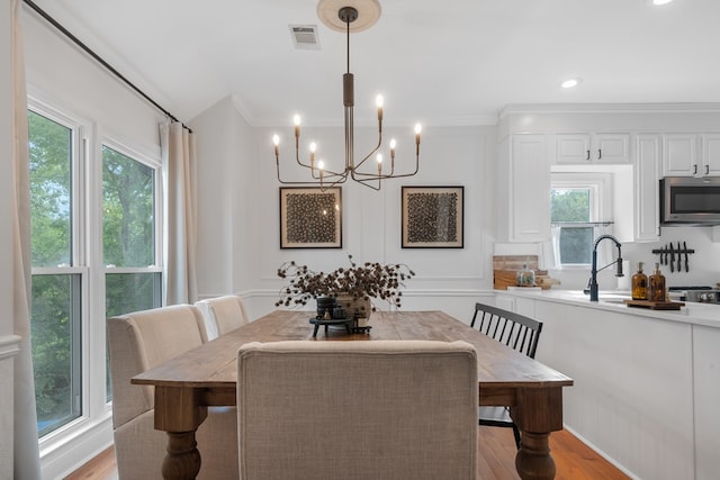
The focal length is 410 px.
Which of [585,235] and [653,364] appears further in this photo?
[585,235]

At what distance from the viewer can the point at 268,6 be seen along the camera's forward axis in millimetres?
2408

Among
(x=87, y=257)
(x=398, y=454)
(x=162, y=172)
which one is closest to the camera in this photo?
(x=398, y=454)

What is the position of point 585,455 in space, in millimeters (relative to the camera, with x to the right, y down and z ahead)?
(1344, 1287, 2459)

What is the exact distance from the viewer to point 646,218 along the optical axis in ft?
12.6

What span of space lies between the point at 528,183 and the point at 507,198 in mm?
227

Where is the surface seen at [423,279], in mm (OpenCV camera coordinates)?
(650, 403, 4219)

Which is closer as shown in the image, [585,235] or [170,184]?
[170,184]

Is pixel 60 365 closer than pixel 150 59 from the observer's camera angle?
Yes

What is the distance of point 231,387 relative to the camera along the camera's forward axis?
4.02 feet

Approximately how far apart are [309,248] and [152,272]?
1503 mm

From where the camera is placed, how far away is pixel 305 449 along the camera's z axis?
962 mm

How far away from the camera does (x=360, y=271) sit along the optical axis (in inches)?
76.9

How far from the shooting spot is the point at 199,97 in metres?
3.44

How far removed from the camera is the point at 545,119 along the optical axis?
3902mm

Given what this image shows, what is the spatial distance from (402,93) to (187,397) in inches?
124

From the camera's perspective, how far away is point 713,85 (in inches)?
136

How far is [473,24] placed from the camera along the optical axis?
102 inches

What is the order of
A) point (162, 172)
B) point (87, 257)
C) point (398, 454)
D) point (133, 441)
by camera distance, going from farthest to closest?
point (162, 172) > point (87, 257) > point (133, 441) > point (398, 454)

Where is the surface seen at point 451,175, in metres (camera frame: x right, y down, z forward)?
(0.94, -0.66, 4.23)

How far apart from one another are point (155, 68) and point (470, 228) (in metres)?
3.08

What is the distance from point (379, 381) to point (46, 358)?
212 cm

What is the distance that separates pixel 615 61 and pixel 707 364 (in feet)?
7.62
